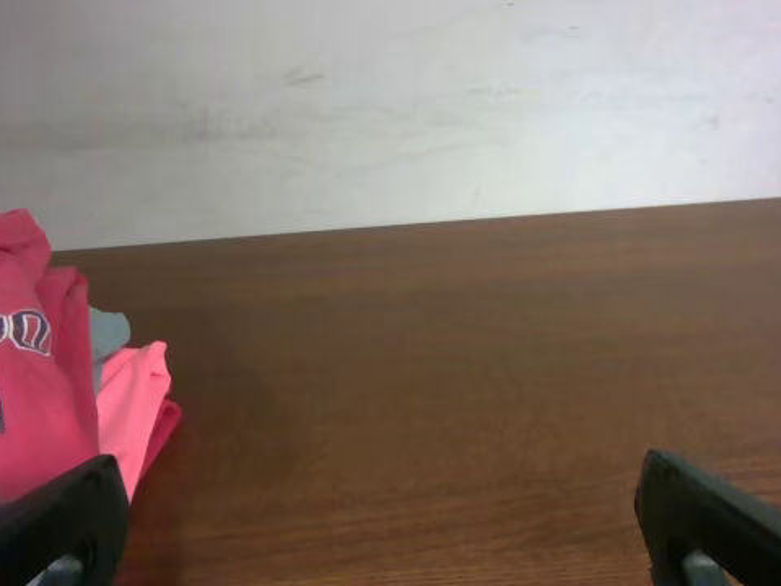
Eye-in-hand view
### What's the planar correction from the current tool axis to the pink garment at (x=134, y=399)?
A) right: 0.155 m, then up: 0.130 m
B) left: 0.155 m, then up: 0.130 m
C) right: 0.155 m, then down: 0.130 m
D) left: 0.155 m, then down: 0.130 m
D)

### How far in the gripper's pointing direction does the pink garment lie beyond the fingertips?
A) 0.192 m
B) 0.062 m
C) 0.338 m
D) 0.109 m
A)

